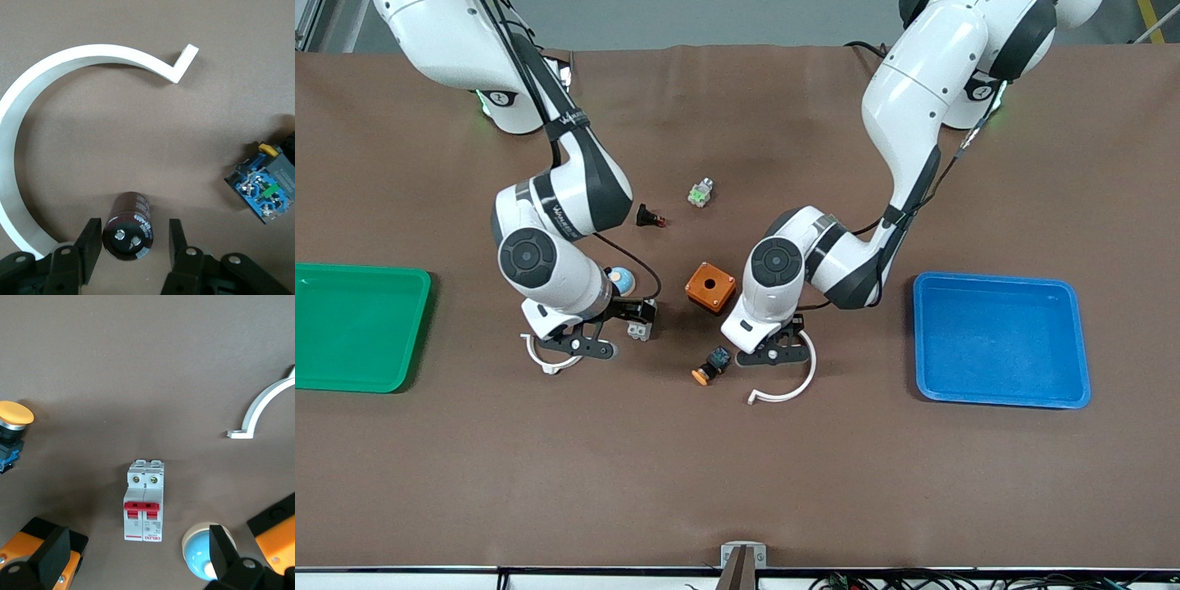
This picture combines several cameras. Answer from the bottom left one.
> Estimate the camera's range to the circuit breaker at <145, 506>. Use inches.
Roughly 8 inches.
> What depth does the camera see point <199, 470> at? Use inches.
Roughly 11 inches.
> What's the depth to point <40, 480>? Use inches.
Roughly 12 inches.
